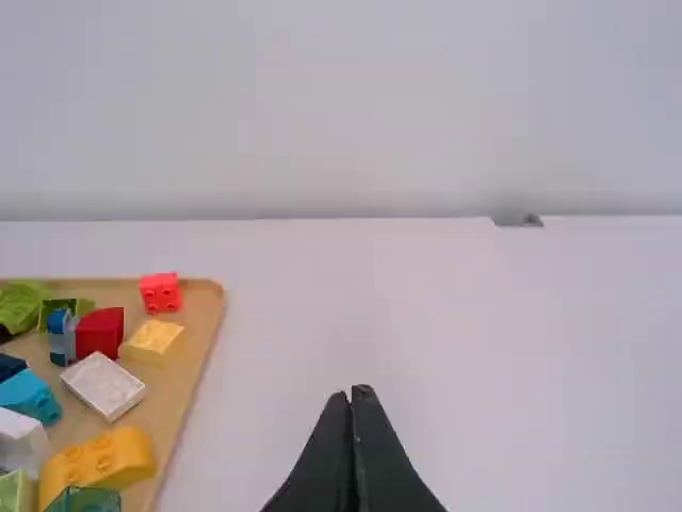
the dark red block depth = 12.9 inches
foreground pick, the curved yellow brick at (126, 454) vs the pale yellow brick at (153, 339) = The curved yellow brick
the bright red brick at (160, 292) real width = 1.3 inches
